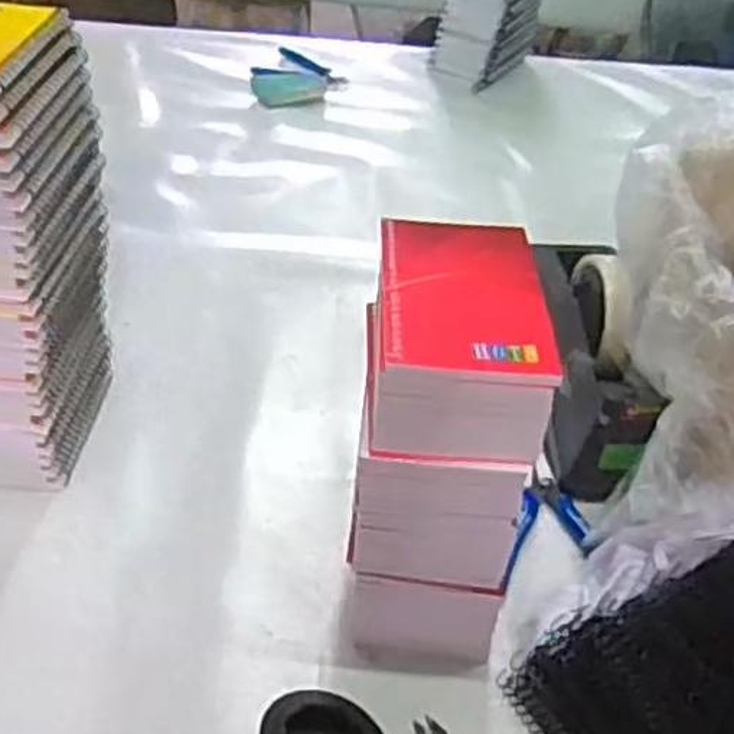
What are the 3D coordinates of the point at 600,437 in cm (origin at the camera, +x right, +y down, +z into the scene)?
(15.6, 4.7, 64.0)

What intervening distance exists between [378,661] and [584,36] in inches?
93.30

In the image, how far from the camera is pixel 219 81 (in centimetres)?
111.7

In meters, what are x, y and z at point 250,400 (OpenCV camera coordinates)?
(-0.089, 0.025, 0.717)

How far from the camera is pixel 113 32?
1281 millimetres

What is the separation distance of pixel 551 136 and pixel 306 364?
0.50 m

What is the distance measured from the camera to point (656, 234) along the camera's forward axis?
2.128 ft

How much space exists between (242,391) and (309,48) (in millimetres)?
637

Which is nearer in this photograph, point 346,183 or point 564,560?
point 564,560

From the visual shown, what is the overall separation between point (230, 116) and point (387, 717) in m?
0.74

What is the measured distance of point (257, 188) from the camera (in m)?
0.98

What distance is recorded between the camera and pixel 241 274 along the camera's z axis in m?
0.86

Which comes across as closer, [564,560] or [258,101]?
[564,560]

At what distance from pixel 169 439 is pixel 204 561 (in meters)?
0.11

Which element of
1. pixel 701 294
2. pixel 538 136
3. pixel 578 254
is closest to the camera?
pixel 701 294

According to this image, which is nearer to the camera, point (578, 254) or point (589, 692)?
point (589, 692)

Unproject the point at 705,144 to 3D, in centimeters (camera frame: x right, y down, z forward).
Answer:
(23.4, -15.3, 66.7)

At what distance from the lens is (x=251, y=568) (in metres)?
0.60

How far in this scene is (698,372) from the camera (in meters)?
0.55

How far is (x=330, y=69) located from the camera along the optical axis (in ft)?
3.83

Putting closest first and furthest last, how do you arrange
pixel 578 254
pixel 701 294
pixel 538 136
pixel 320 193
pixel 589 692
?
pixel 589 692, pixel 701 294, pixel 578 254, pixel 320 193, pixel 538 136

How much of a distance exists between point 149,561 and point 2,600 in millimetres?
91

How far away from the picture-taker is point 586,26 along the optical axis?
100.94 inches
